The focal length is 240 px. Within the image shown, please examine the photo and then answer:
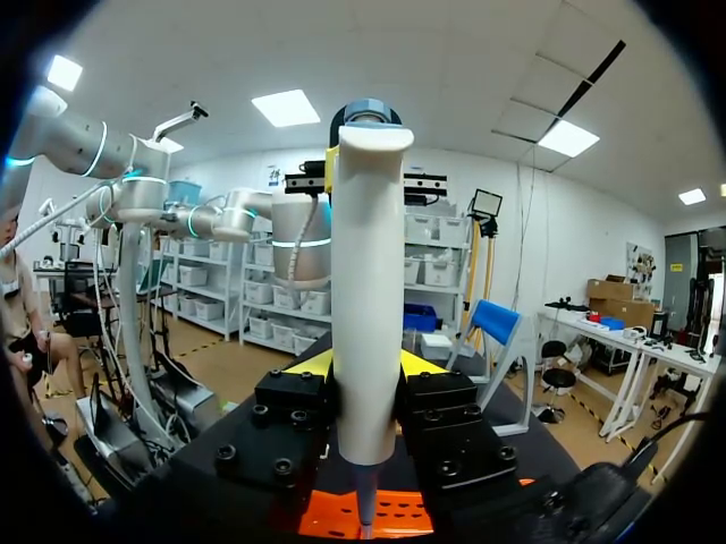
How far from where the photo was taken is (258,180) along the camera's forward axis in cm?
301.2

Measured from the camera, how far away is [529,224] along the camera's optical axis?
8.247 feet

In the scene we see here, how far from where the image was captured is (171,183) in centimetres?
263.1

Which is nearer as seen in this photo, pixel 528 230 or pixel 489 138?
pixel 489 138

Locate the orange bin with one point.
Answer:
(342,516)

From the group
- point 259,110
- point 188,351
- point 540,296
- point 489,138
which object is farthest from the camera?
point 540,296

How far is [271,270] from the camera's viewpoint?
7.847 feet

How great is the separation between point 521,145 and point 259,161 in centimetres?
350.6

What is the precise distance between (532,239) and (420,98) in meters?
2.138

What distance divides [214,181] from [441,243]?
11.524 feet

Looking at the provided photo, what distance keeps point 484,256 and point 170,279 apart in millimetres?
4385

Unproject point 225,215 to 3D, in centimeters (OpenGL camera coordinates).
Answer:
(-48.4, 16.7, -69.7)

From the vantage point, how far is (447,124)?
6.918ft

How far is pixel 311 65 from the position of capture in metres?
1.394

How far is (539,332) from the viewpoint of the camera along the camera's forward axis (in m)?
2.416

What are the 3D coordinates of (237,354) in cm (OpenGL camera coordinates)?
(-139.3, -95.2, -215.9)

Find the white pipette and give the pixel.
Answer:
(365, 285)

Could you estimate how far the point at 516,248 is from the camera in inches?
99.67

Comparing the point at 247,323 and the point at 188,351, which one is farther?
the point at 247,323
